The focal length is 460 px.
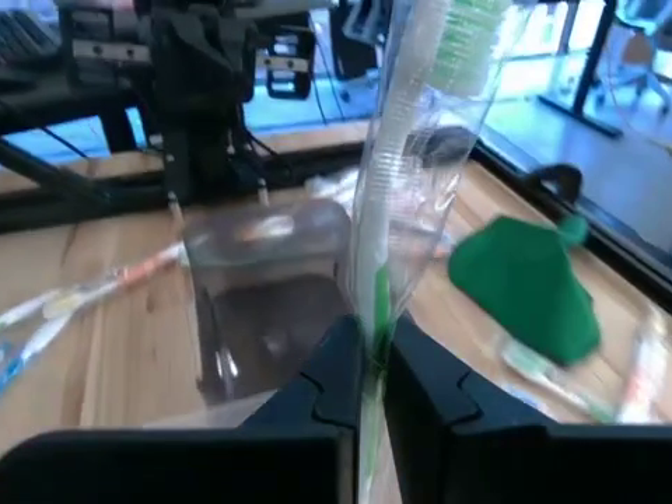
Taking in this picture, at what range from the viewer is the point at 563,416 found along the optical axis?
1.054 feet

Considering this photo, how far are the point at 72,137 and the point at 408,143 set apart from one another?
2.675 ft

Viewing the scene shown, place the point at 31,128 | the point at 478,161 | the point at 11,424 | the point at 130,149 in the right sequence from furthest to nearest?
1. the point at 130,149
2. the point at 31,128
3. the point at 478,161
4. the point at 11,424

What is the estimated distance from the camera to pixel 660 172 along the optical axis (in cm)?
249.7

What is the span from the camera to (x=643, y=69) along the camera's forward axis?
11.346 feet

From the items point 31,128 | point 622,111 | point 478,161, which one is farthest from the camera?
point 622,111

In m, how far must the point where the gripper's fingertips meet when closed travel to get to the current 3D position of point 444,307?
0.316

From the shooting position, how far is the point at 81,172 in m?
0.616

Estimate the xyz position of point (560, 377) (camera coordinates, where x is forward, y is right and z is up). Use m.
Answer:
(0.342, 0.169, -0.095)

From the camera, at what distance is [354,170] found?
1.956ft

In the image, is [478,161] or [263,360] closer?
[263,360]

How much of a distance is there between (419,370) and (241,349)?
0.312m

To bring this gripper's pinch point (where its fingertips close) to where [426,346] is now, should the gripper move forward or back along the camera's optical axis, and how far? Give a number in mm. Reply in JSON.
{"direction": "back", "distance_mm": 25}

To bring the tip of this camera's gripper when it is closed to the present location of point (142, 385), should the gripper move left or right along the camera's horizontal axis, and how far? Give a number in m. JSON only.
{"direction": "left", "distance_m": 0.157}

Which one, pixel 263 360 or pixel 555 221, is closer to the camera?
pixel 263 360

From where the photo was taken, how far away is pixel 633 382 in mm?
336

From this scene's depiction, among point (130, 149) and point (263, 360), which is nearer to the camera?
point (263, 360)

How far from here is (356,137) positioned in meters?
0.677

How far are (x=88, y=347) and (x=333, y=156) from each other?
0.385 meters

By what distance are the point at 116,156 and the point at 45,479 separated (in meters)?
0.706

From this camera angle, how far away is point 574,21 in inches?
158.06

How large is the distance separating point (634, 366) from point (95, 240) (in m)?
0.525

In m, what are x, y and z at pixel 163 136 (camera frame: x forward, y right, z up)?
(0.526, -0.202, 0.135)

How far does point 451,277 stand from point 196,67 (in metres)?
0.288

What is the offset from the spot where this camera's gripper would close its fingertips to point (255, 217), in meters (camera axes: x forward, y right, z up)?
(0.294, -0.081, 0.049)

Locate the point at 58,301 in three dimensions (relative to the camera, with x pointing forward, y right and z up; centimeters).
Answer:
(39.4, -24.4, -4.4)

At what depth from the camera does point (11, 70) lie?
70.7cm
